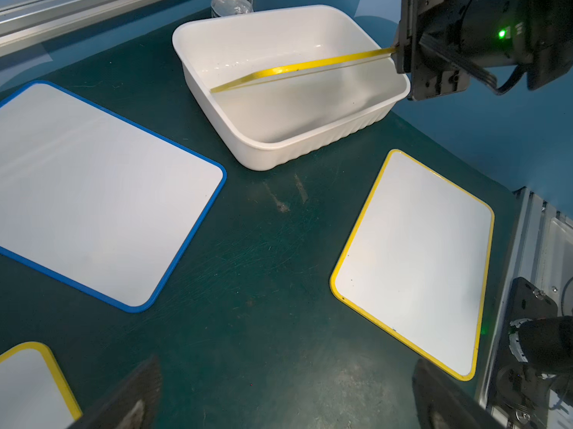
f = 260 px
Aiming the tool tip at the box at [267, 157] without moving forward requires twenty-two millimetres left and zero millimetres up.
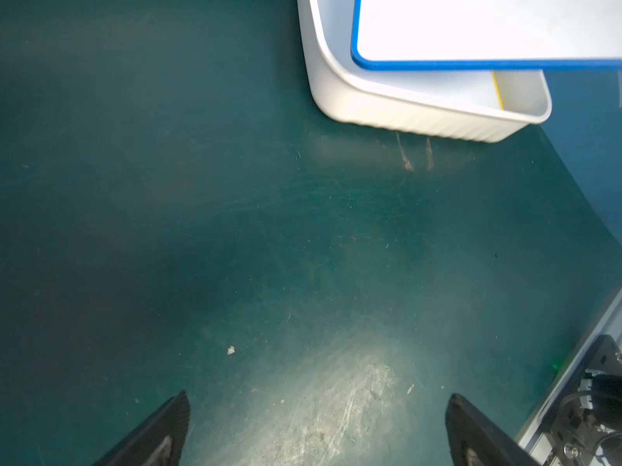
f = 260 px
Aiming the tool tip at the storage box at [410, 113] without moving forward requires one hundred fourteen millimetres right and eighty-two millimetres up.
